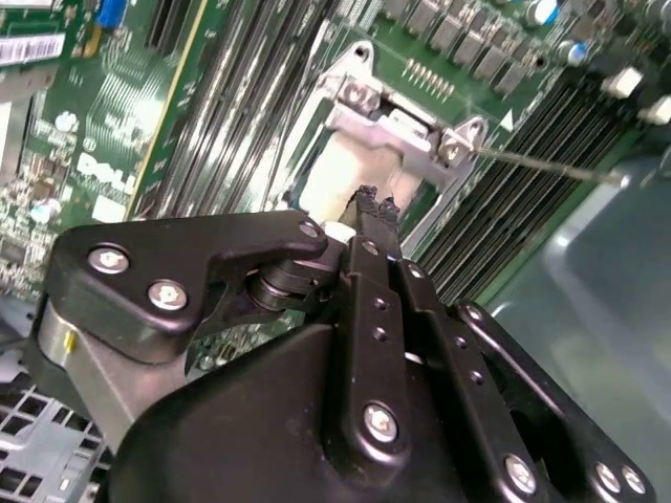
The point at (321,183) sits 176 millimetres from the camera.
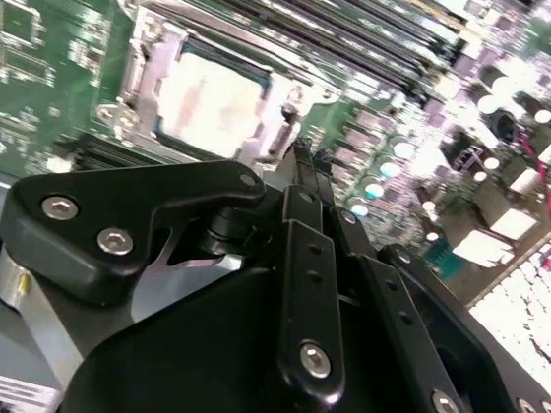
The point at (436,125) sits 187 millimetres from the camera.
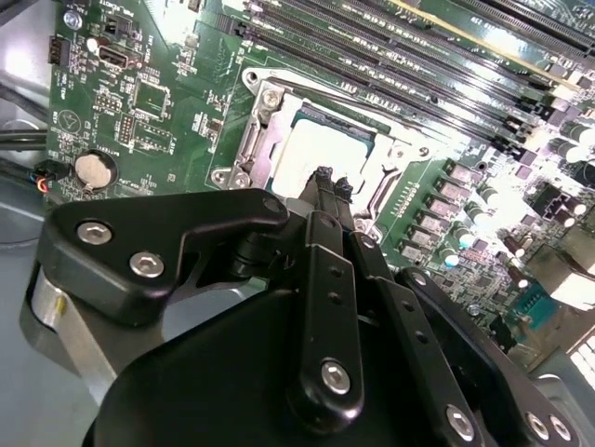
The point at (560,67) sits 166 millimetres from the camera.
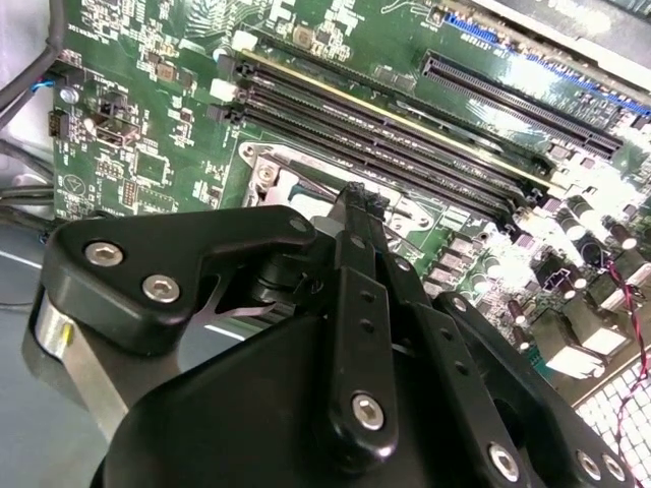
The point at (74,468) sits 173 millimetres from the camera.
